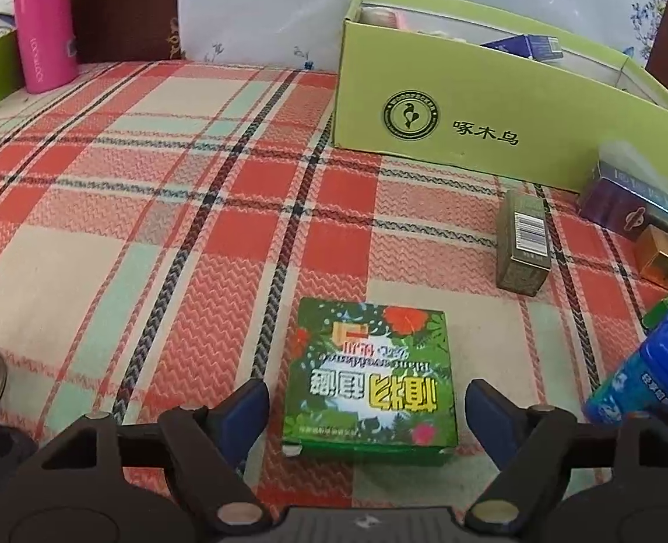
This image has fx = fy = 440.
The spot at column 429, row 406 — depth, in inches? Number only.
5.3
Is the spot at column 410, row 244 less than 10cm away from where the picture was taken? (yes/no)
no
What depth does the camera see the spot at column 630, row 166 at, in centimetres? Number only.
23.5
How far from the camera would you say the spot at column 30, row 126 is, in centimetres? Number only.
28.3
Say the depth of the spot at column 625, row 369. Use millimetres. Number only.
138
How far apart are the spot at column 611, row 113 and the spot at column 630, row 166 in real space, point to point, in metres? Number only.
0.039
